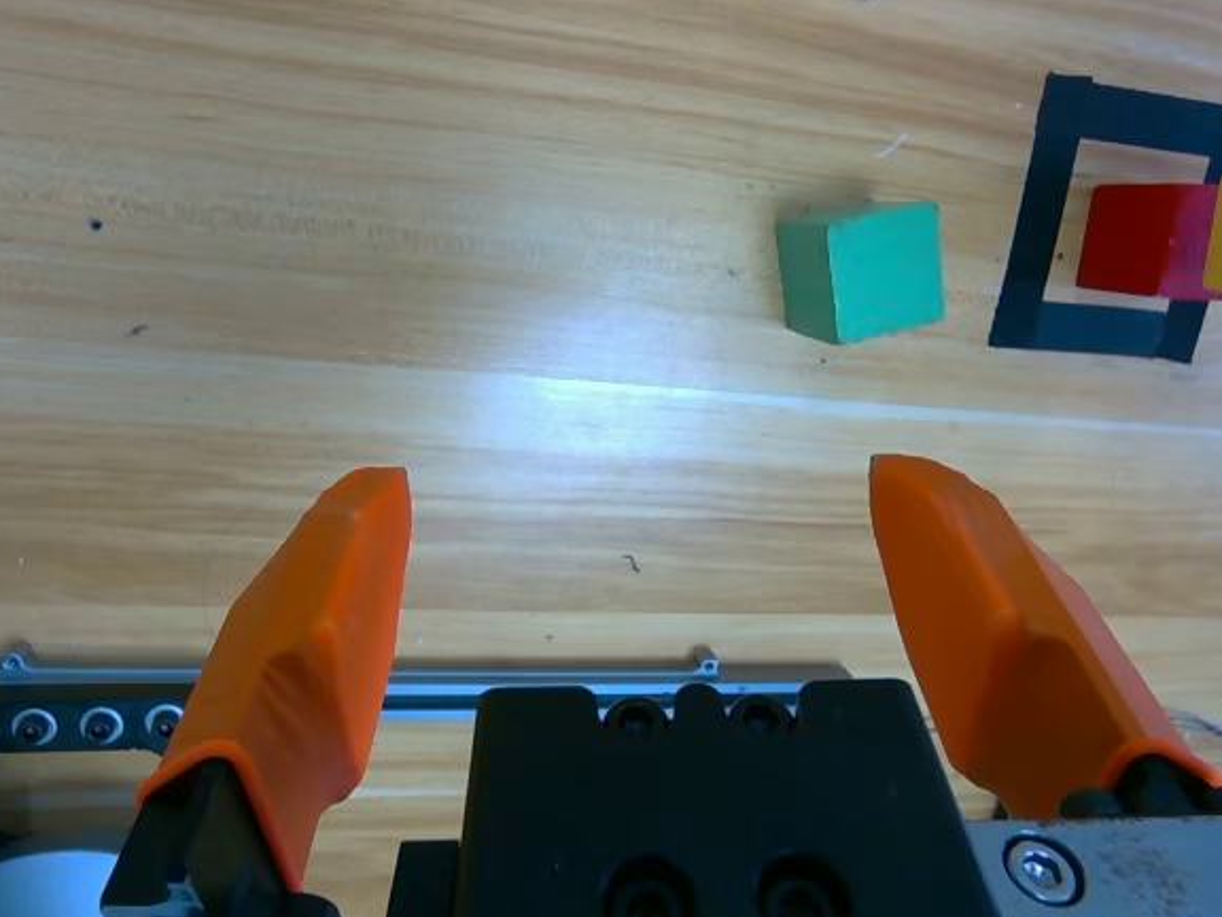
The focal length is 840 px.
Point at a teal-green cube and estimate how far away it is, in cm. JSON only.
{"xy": [862, 264], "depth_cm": 27.1}
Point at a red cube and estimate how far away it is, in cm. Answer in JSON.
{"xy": [1146, 243], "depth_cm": 29.9}
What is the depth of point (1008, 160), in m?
0.32
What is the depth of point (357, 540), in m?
0.11
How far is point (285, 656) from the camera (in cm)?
9.2
